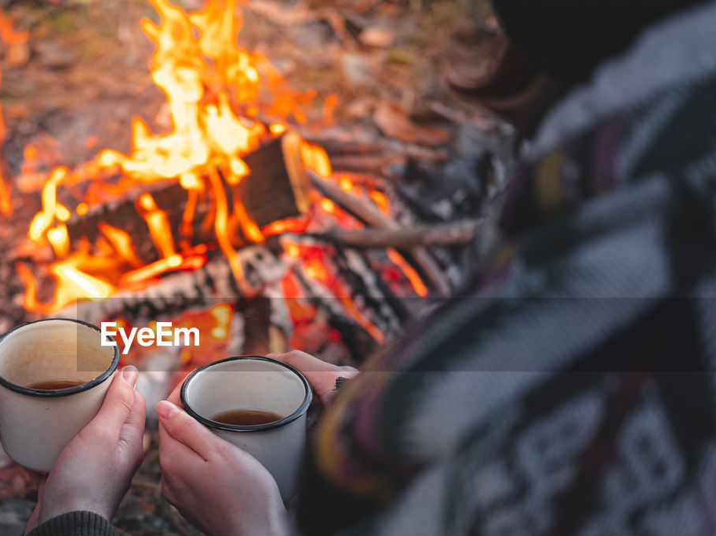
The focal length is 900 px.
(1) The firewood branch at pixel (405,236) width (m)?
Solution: 0.022
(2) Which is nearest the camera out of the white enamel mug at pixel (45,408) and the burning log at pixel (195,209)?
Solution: white enamel mug
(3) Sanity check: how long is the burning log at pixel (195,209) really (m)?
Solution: 0.268
